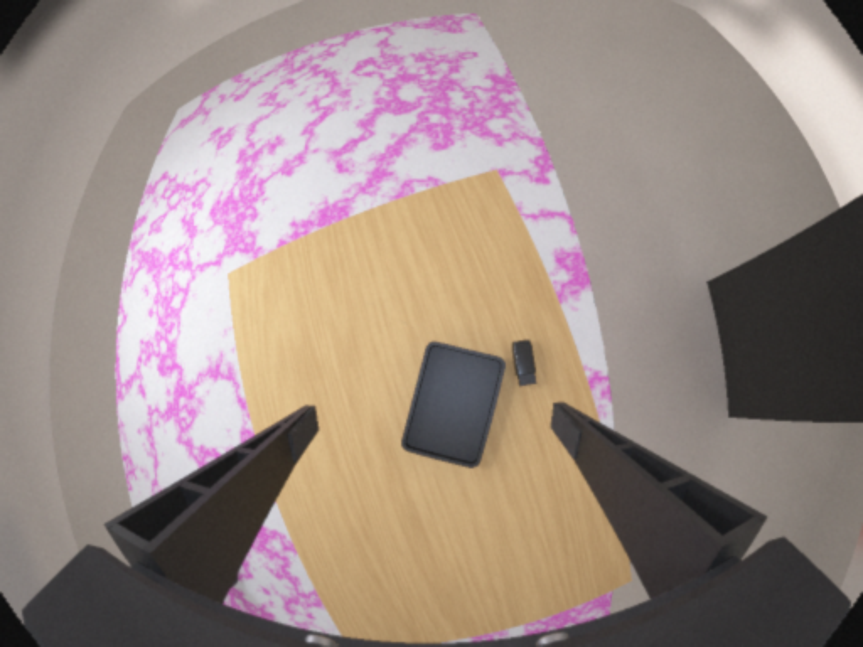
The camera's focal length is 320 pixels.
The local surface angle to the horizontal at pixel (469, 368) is 0°.
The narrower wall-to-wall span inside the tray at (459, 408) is 76 mm.
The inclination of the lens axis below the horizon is 78°.
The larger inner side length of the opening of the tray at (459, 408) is 111 mm.
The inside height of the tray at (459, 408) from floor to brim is 13 mm.
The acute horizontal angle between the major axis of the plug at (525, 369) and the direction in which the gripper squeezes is 84°.
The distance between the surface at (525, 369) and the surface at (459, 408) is 79 mm.
